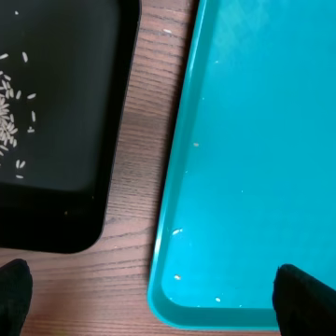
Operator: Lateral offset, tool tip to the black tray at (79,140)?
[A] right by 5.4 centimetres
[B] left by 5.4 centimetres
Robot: [B] left by 5.4 centimetres
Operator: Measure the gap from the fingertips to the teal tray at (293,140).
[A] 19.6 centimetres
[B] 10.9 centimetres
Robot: [A] 19.6 centimetres
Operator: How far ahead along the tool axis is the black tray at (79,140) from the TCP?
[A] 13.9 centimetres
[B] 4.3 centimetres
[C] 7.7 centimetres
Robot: [A] 13.9 centimetres
